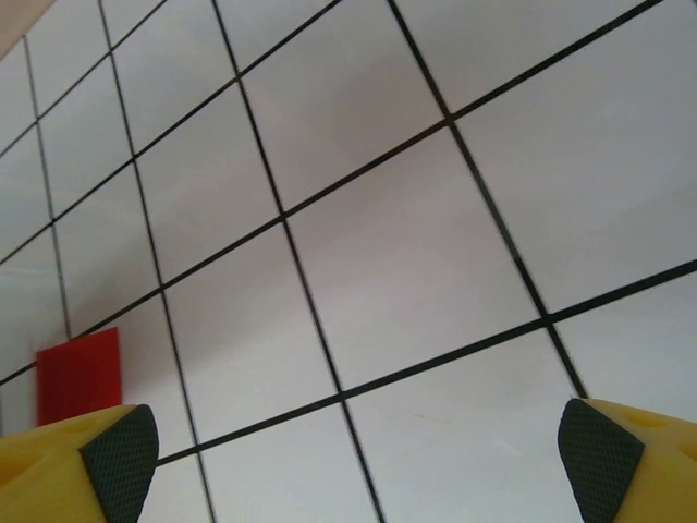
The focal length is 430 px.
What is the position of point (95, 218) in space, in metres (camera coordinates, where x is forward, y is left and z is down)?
(0.313, 0.186, -0.035)

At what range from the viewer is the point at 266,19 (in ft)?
0.856

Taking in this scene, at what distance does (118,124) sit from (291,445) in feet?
0.850

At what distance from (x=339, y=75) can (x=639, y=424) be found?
0.212 meters

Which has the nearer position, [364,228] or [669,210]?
[669,210]

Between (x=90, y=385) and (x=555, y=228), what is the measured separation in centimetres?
30.3

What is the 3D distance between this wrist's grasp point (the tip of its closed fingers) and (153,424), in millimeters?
45

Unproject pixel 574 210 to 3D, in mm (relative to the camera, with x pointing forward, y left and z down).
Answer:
(173, -91, -22)

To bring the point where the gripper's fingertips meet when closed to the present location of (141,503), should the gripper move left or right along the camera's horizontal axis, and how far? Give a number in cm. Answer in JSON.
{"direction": "left", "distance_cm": 4.5}

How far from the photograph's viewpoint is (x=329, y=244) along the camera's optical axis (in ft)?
0.728

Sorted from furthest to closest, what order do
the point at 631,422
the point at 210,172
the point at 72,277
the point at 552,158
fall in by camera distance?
the point at 72,277 → the point at 210,172 → the point at 552,158 → the point at 631,422

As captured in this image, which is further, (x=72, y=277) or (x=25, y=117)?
(x=25, y=117)

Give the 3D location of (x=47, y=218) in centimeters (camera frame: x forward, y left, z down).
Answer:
(34.1, 24.1, -3.8)

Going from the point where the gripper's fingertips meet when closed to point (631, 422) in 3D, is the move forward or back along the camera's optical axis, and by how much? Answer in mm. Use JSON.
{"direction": "back", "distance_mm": 17}

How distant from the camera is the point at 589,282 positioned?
167mm

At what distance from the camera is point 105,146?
318 mm

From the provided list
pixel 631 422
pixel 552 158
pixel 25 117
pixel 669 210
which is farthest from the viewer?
pixel 25 117

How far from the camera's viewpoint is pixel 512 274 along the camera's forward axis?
0.181 m

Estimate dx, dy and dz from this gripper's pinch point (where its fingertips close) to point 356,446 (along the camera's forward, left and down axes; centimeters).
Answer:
(10.9, -0.2, 5.0)

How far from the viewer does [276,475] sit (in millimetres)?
219

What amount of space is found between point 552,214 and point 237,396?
0.182 metres

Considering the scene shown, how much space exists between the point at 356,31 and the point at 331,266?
12.8 centimetres

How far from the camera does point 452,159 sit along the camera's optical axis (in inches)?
7.79

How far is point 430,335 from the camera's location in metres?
0.193

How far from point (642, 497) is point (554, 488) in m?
0.112

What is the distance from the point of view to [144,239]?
0.286 meters

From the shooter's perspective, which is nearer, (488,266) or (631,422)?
(631,422)
